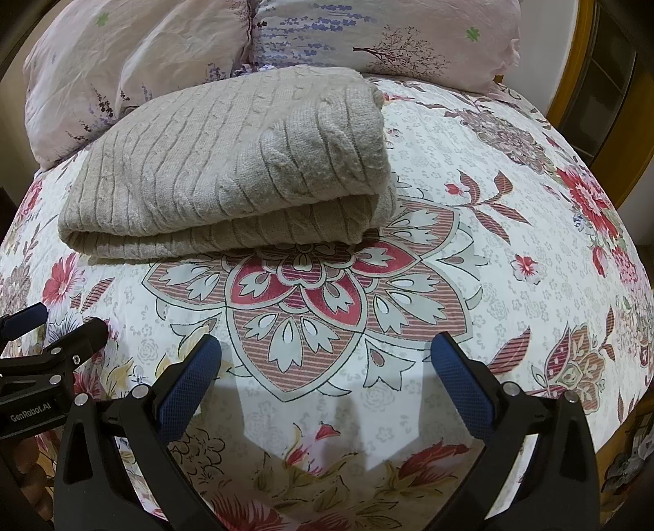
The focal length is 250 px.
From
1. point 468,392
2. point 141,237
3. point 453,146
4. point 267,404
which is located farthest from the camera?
point 453,146

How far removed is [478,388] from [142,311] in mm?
171

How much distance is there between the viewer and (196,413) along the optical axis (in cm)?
9.4

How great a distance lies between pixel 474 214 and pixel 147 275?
221 mm

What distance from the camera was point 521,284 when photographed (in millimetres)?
124

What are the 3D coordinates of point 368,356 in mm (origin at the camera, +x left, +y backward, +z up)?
(-19, -109, -40)

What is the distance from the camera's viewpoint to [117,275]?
0.132 metres

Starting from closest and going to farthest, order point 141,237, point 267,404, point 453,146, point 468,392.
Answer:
1. point 468,392
2. point 267,404
3. point 141,237
4. point 453,146

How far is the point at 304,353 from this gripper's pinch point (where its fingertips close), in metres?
0.022

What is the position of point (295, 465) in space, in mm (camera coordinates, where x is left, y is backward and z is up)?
(13, -85, -84)

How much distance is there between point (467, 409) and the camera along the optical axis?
71mm

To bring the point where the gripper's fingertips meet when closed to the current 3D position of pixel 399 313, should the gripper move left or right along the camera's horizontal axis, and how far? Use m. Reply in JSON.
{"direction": "right", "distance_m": 0.035}

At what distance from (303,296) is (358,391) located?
2.09 inches

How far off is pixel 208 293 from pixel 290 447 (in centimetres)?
8.9

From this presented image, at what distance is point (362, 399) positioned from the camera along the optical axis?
0.100 metres

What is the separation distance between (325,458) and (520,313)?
5.16 inches

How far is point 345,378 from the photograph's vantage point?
0.343 feet

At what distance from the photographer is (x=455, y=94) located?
0.878 feet

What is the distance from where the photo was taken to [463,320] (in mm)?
116

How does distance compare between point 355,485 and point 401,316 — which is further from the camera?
point 401,316

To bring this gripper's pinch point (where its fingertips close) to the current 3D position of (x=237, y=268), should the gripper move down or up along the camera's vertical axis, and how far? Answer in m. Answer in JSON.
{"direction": "up", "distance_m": 0.037}

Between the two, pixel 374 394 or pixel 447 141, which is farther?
pixel 447 141

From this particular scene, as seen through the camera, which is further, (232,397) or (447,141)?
(447,141)

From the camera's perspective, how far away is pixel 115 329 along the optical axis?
114 mm

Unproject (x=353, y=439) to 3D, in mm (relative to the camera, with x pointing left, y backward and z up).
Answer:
(-12, -91, -73)

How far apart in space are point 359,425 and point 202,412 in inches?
2.85

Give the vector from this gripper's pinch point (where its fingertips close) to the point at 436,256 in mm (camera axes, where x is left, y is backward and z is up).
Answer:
(-62, -6, 44)
